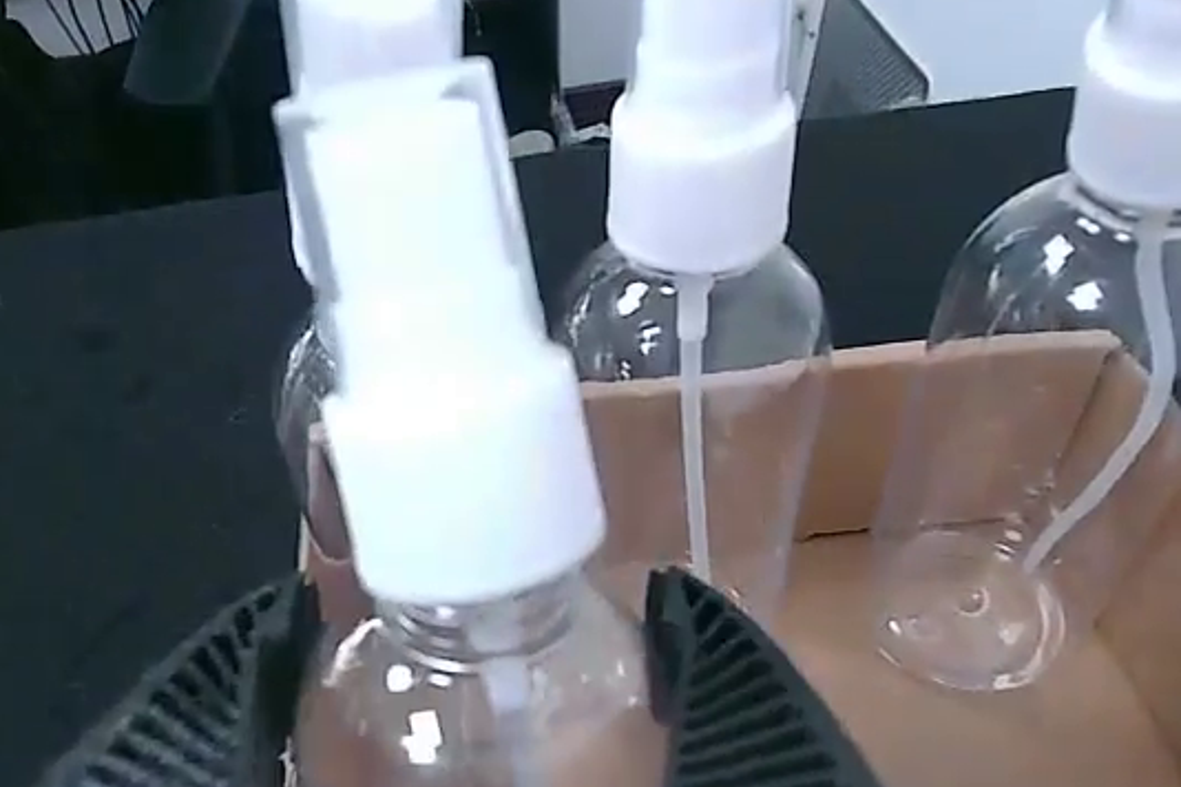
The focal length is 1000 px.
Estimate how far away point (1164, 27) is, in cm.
11.2
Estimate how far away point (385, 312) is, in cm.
9.4
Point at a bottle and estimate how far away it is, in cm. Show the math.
Location: (697, 297)
Opposite edges: (569, 286), (817, 286)
Span in pixels = 817 − 569 = 248 px
Real span ≈ 3.5 cm
Distance = focal length × real span / span in pixels = 1000 × 3.5 / 248 = 14.1 cm
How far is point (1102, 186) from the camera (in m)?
0.129
